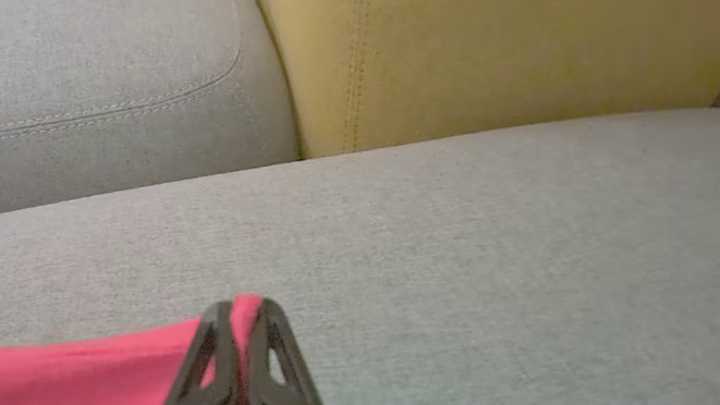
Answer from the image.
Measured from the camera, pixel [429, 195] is 25 centimetres away.
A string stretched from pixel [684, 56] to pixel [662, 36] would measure 3 centimetres.
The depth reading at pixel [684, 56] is 39 centimetres.
